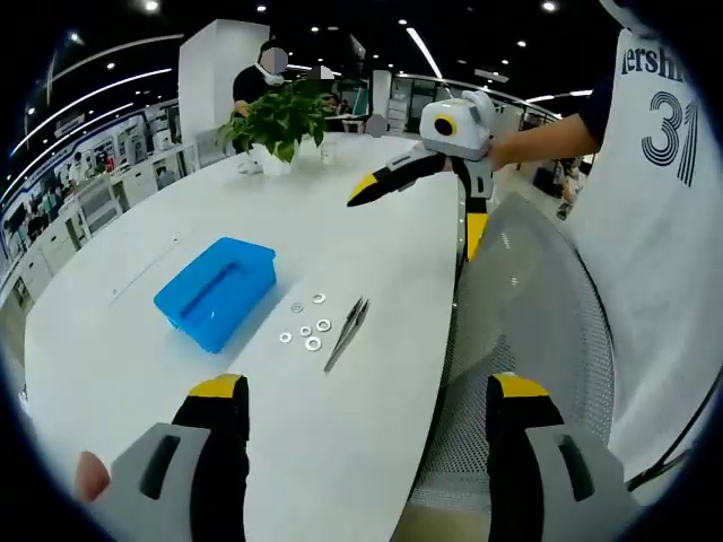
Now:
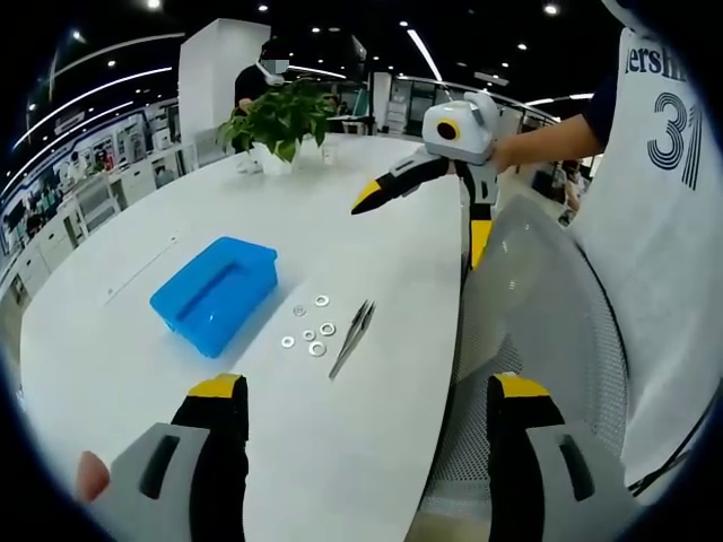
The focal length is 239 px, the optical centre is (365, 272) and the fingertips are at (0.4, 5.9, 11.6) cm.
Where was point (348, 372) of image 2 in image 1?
[343, 368]
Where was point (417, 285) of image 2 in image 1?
[411, 280]
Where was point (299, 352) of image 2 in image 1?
[296, 348]
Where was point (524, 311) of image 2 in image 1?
[518, 306]
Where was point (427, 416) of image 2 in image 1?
[418, 410]
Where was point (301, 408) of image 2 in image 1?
[297, 401]
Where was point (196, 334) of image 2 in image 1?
[197, 331]
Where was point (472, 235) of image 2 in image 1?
[468, 228]
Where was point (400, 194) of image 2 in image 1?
[396, 189]
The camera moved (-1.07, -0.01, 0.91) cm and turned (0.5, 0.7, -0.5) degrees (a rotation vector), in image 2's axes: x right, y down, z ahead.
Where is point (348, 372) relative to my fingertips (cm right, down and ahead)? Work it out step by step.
Match in image 1: (343, 368)
Lens distortion: small
Corrected for the turn = (343, 368) rotated by (-0.5, -0.7, 0.5) degrees = (339, 370)
Parallax in x = 339 - 348 = -9 px, too small to triangulate
Estimated depth ~ 24.1 cm
Right of the camera ~ -1.8 cm
Down from the camera ~ 10.8 cm
From the fingertips = (right, down, depth) - fingertips = (-1.8, 10.8, 24.1) - (0.4, 5.9, 11.6) = (-2.2, 4.9, 12.5) cm
Would the fingertips close on that exact spot? no
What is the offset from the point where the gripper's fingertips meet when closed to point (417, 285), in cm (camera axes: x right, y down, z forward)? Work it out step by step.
Match in image 1: (411, 280)
Lens distortion: small
Corrected for the turn = (411, 280) rotated by (-0.5, -0.7, 0.5) degrees = (408, 282)
Parallax in x = 408 - 417 = -9 px, too small to triangulate
Estimated depth ~ 35.8 cm
Right of the camera = (x - centre x) * depth / focal length = (417 - 365) * 35.8 / 239 = 7.8 cm
Down from the camera = (y - centre y) * depth / focal length = (285 - 272) * 35.8 / 239 = 1.9 cm
From the fingertips = (right, down, depth) - fingertips = (7.8, 1.9, 35.8) - (0.4, 5.9, 11.6) = (7.4, -4.0, 24.2) cm
Would the fingertips close on that exact spot? no
